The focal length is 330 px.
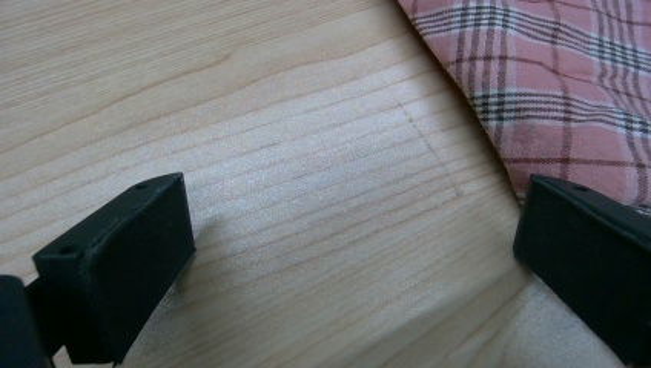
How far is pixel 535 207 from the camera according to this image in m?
0.076

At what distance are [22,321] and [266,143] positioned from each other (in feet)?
0.272

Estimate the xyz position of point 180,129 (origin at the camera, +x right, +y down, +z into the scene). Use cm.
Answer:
(-5.3, -2.0, 12.1)

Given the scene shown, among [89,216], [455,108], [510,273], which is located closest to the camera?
[89,216]

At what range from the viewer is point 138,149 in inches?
4.64

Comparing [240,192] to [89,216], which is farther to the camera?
[240,192]

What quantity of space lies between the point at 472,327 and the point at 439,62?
0.311 feet

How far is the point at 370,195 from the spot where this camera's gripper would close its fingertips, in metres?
0.007

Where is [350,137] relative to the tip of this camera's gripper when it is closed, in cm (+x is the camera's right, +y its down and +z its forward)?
(-0.1, -1.9, 1.1)

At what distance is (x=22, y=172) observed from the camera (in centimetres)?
11.3

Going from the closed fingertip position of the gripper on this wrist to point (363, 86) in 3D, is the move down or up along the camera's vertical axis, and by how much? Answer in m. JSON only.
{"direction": "up", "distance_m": 0.040}

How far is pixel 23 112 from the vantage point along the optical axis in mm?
121

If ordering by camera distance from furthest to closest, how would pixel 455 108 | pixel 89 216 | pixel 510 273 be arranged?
pixel 455 108 > pixel 510 273 > pixel 89 216

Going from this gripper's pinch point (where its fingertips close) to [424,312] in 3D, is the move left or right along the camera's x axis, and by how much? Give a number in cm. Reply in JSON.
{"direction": "right", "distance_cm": 2.0}

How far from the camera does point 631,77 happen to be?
0.124 meters

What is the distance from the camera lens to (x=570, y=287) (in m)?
0.069

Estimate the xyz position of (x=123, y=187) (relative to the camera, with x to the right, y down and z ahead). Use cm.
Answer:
(-6.9, 0.1, 11.3)

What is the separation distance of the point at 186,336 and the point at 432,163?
9.8 centimetres

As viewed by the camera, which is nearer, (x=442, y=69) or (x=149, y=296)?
(x=149, y=296)

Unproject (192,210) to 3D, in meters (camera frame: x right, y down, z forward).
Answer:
(-0.045, 0.009, 0.112)

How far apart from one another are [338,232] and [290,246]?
16 mm

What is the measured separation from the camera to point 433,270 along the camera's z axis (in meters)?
0.106

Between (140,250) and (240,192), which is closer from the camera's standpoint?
(140,250)

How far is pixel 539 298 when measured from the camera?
4.06 inches

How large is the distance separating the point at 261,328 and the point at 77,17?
14.5 centimetres

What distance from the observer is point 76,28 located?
0.134 metres

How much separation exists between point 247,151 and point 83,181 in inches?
2.21
